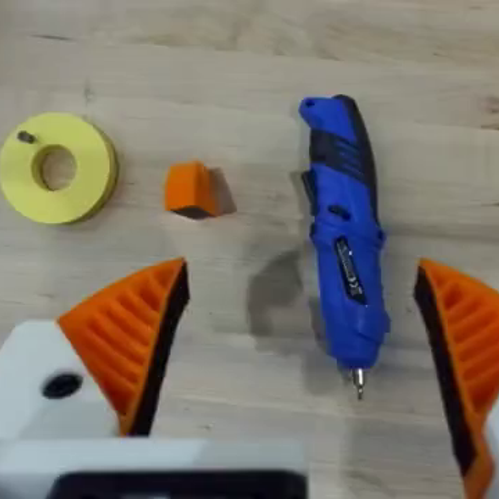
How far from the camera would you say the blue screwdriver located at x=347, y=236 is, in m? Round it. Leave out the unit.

0.37

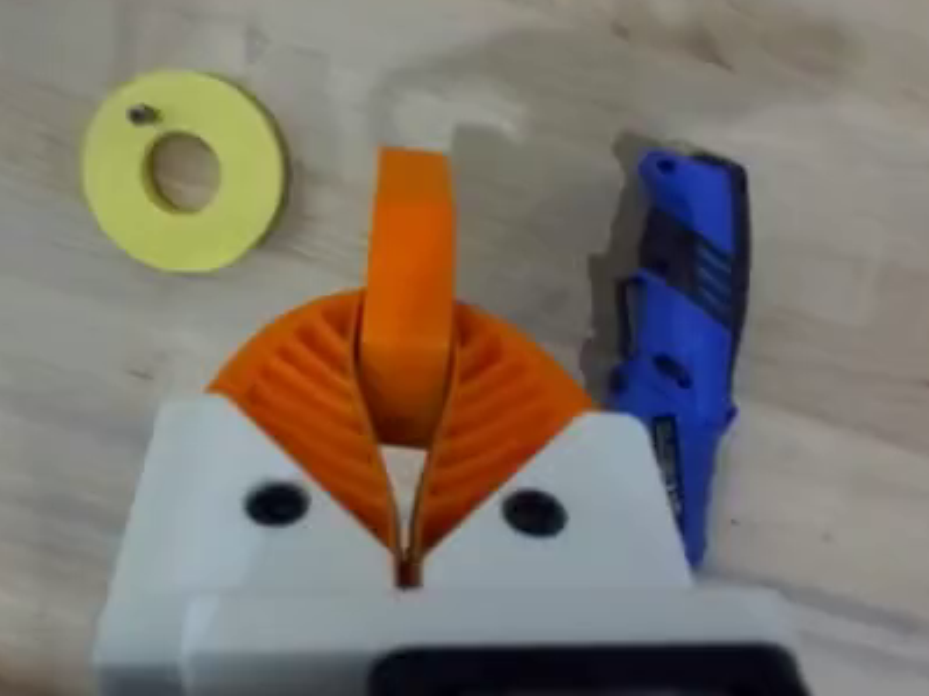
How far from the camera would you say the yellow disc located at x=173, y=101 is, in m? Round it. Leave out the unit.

0.38

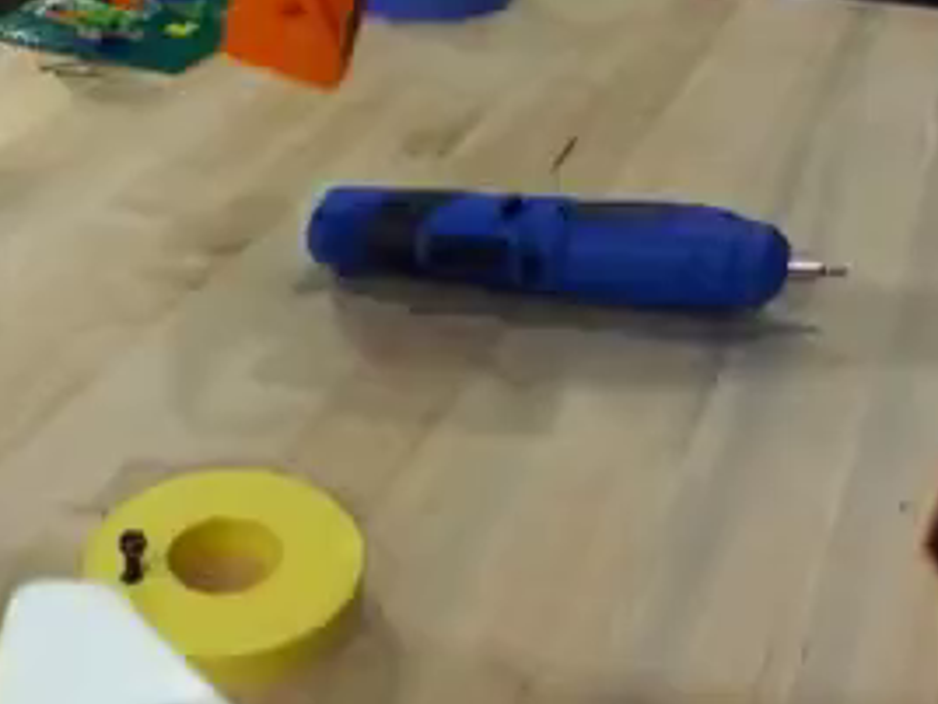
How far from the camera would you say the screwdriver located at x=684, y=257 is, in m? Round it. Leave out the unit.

0.53

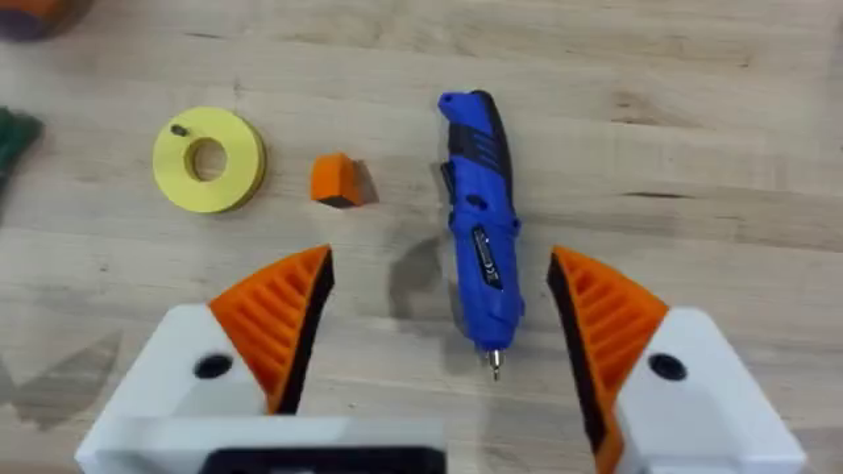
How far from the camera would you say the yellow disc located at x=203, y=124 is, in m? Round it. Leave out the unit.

0.40

